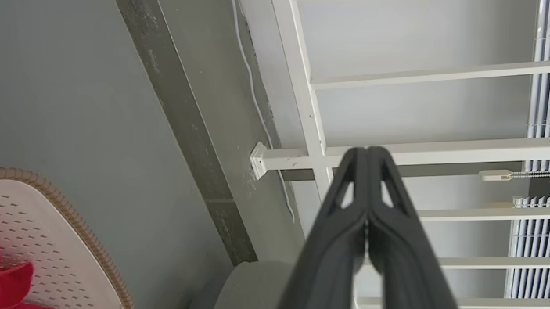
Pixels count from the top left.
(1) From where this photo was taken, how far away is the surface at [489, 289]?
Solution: About 1.167m.
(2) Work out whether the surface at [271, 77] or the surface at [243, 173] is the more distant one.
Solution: The surface at [271, 77].
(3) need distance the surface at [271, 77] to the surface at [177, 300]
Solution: About 0.603m.
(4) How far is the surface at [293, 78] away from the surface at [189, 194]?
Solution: About 0.327m.
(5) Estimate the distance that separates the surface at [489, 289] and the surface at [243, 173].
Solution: About 0.904m.
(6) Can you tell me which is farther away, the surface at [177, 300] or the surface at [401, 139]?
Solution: The surface at [401, 139].
